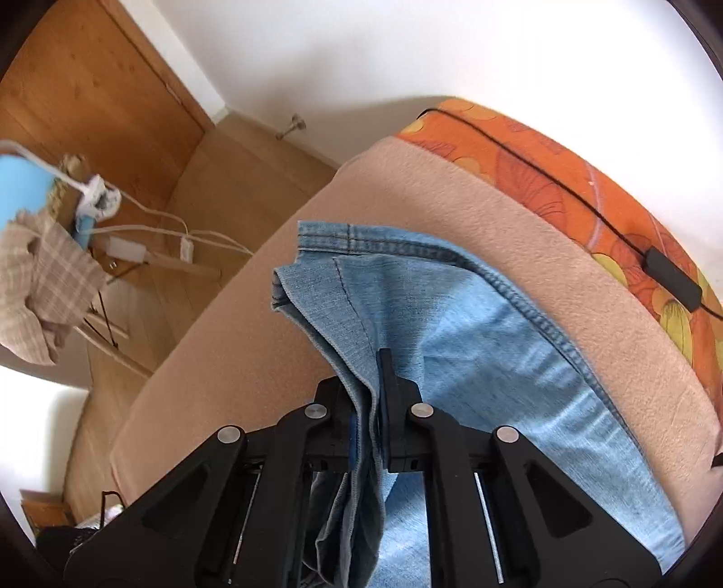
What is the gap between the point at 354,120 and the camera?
46.6 centimetres

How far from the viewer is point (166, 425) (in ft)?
0.633

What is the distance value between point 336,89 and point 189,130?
0.923 m

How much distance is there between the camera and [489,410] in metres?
0.127

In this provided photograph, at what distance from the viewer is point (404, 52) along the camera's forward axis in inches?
9.52

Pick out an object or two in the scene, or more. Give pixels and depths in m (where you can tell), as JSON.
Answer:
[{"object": "pants", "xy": [452, 325], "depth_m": 0.138}, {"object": "wooden floor", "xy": [213, 189], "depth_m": 0.851}, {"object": "orange patterned sheet", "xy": [565, 181], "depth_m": 0.178}, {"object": "peach blanket", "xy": [452, 189], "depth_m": 0.199}, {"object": "checked cloth", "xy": [40, 280]}, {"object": "power strip", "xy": [99, 199]}]

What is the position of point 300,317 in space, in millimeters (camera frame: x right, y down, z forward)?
(-23, 12, 100)

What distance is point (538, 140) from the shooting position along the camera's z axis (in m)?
0.198

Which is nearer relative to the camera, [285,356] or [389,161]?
[285,356]

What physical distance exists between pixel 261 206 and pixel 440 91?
635mm

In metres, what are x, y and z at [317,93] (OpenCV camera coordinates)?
(-0.092, -0.392, 0.462)

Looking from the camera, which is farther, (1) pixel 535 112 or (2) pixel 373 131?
(2) pixel 373 131

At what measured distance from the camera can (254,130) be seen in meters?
0.903

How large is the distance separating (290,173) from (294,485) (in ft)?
2.771

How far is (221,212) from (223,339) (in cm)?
74.3

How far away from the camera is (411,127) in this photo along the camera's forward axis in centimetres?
24.0

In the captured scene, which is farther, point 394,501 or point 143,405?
point 143,405

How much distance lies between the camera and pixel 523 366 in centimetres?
13.3
